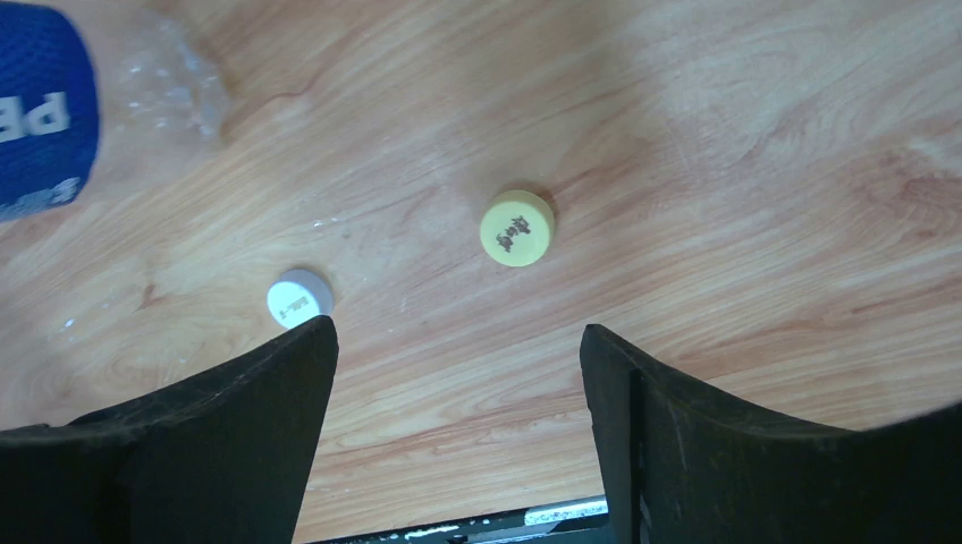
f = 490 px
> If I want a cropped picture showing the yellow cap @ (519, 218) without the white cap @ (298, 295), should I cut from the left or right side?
left
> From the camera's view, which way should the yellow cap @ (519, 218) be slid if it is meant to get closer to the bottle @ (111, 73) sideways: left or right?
left
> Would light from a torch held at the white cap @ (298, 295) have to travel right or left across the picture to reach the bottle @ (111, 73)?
left
